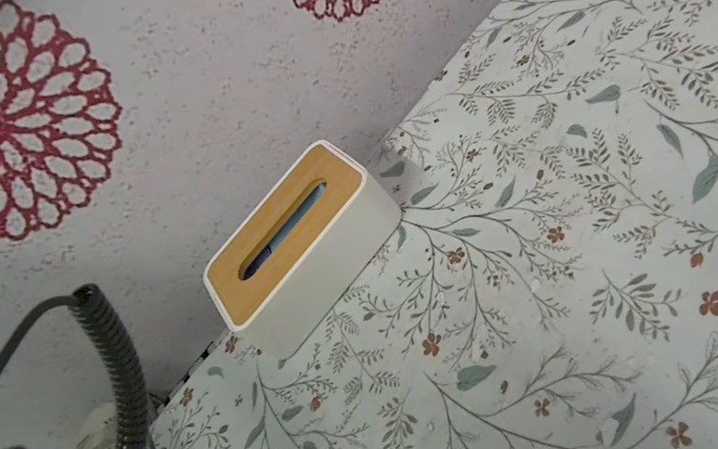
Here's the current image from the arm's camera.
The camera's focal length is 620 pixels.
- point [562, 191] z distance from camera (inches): 19.3
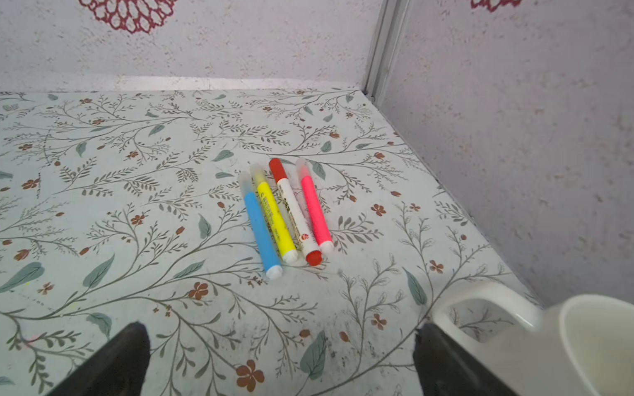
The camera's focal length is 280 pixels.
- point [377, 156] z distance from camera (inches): 16.1
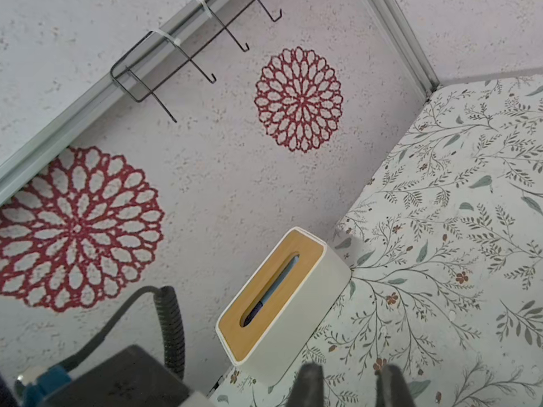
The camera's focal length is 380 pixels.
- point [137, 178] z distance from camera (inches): 23.0
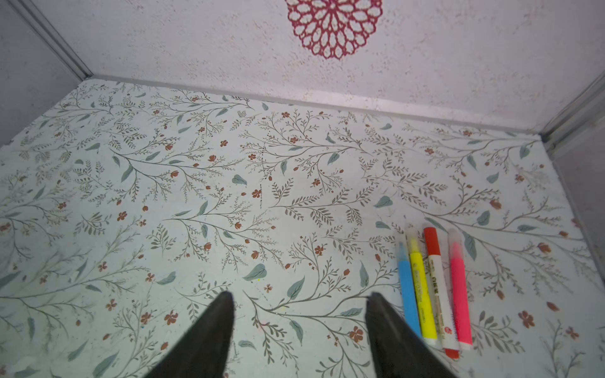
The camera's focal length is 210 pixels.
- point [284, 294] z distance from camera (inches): 11.4
